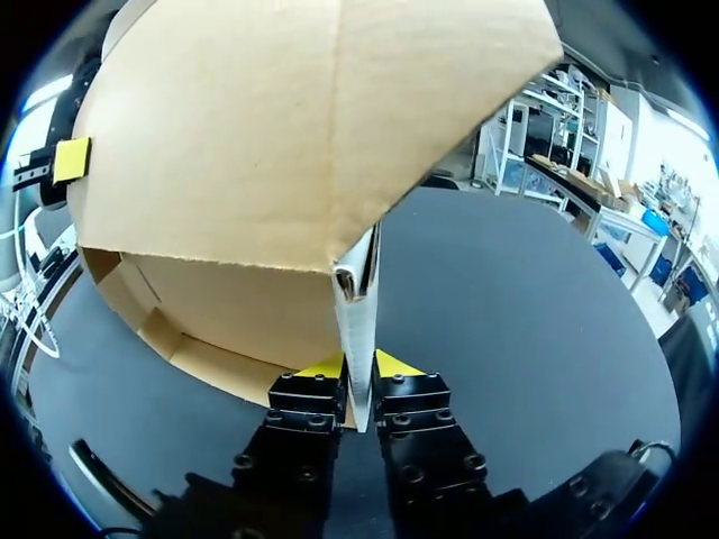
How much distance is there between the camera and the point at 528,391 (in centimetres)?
13.7

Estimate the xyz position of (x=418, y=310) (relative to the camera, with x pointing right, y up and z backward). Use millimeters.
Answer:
(53, -38, -215)

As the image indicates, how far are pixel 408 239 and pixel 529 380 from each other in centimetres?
22.7

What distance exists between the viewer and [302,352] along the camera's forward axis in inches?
5.40

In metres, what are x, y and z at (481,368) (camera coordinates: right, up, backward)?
(0.096, -0.080, -0.161)

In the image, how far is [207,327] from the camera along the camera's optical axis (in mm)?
149

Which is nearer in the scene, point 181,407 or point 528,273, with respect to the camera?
point 181,407

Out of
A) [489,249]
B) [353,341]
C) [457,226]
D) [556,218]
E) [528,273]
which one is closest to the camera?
[353,341]

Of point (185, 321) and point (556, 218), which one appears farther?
point (556, 218)

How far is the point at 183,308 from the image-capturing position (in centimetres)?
13.8

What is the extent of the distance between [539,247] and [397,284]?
0.846 ft

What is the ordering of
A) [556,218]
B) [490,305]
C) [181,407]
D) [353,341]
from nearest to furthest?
1. [353,341]
2. [181,407]
3. [490,305]
4. [556,218]

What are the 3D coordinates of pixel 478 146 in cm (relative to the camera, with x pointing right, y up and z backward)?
(149.1, 158.6, -247.9)

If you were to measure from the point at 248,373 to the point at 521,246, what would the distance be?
378 millimetres

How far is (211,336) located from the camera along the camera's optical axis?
0.16 metres

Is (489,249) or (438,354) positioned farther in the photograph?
(489,249)

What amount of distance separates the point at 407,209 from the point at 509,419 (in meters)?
0.34

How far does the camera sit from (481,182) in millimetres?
2707

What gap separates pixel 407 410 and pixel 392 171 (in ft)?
0.23

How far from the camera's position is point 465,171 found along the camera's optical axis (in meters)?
2.96

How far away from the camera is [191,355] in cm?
17.1

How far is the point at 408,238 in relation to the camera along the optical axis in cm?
31.4

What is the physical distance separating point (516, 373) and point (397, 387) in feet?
0.48
